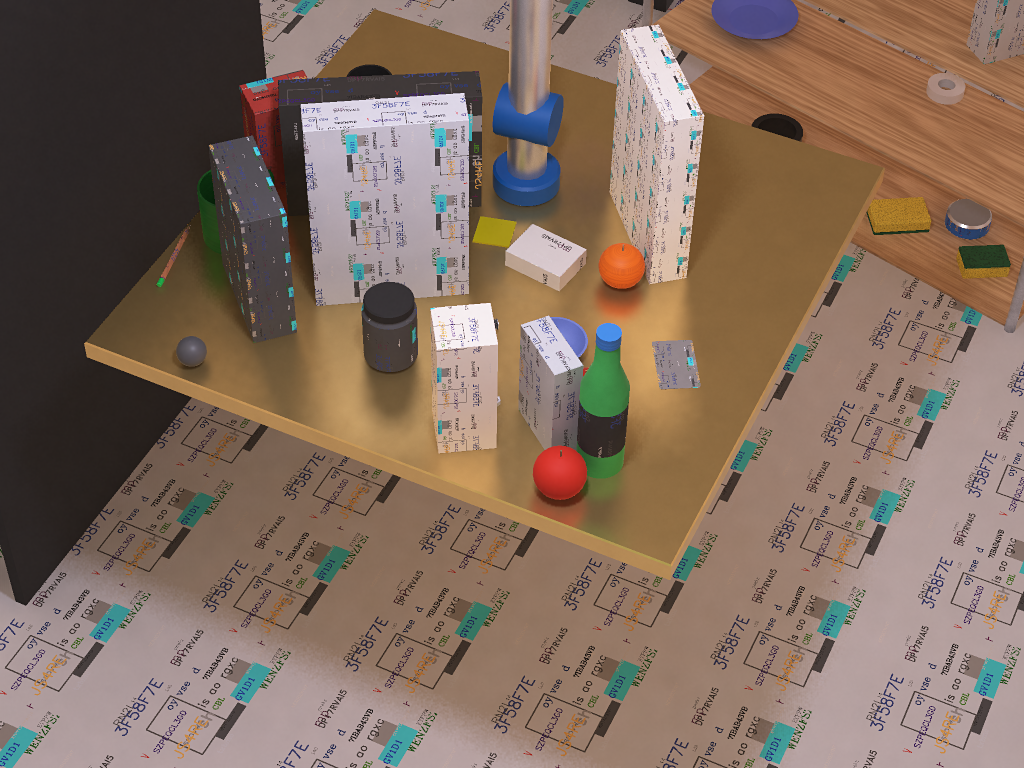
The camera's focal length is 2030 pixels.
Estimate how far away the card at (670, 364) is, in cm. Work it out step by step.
Real size ≈ 5.3 cm
Opposite edges: (656, 367), (695, 361)
Size in pixels = √((695 - 656)² + (367 - 361)²) = 39 px
Distance = focal length · real size / size in pixels = 2030 · 5.3 / 39 = 275.9 cm
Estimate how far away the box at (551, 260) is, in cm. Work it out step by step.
Real size ≈ 9.6 cm
Opposite edges: (514, 242), (576, 272)
Size in pixels = √((576 - 514)² + (272 - 242)²) = 69 px
Distance = focal length · real size / size in pixels = 2030 · 9.6 / 69 = 282.4 cm
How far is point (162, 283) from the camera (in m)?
2.747
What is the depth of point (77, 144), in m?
2.920
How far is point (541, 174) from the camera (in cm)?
286.0
